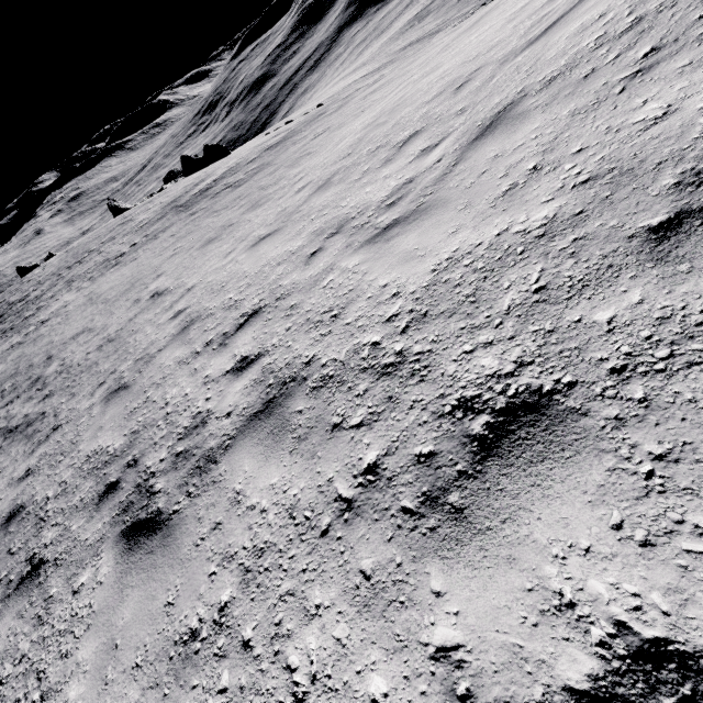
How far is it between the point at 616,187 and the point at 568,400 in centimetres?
156

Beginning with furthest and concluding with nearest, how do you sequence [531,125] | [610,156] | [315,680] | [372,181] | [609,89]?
1. [372,181]
2. [531,125]
3. [609,89]
4. [610,156]
5. [315,680]

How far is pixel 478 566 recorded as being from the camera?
1528 millimetres

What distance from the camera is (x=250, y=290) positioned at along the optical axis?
585 centimetres

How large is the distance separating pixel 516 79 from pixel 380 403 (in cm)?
477

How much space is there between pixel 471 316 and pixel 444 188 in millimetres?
2285

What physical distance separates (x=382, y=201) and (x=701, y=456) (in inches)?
181

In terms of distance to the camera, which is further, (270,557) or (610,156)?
(610,156)

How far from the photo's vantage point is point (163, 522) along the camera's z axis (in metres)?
3.30

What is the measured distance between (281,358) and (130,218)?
32.4m

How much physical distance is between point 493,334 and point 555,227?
911mm

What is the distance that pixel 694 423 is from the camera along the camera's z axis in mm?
1355

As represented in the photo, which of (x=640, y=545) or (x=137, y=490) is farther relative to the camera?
(x=137, y=490)

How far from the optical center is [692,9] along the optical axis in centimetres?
292

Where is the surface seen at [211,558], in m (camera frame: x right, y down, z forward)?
(-1.04, 1.53, 2.60)

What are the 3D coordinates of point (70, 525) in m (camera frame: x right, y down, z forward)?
(-3.53, 2.19, 4.42)

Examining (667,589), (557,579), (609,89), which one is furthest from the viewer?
(609,89)

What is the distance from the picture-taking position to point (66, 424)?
7.23 metres

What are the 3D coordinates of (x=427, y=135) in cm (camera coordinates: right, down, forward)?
(122, -345, 562)

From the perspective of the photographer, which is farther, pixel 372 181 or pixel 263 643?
pixel 372 181

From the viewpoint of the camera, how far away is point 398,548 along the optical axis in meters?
1.79

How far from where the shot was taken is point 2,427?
408 inches

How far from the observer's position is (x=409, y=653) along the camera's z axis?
1501mm
